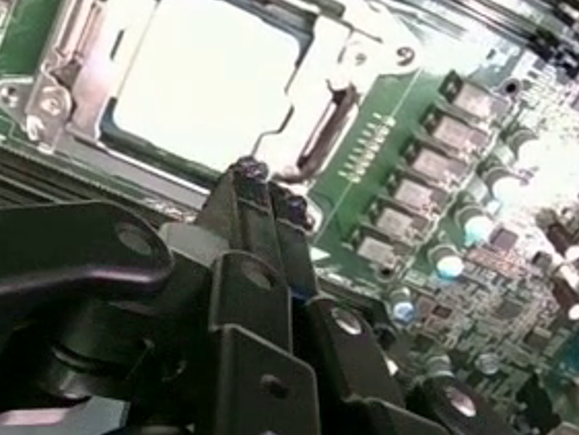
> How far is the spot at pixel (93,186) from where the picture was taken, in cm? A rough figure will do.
about 24 cm
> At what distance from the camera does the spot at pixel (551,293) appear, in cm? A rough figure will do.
about 27 cm
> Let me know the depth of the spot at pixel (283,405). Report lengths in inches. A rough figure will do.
about 3 in
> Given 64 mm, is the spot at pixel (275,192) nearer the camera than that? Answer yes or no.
no
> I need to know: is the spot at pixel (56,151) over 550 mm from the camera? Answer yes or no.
no
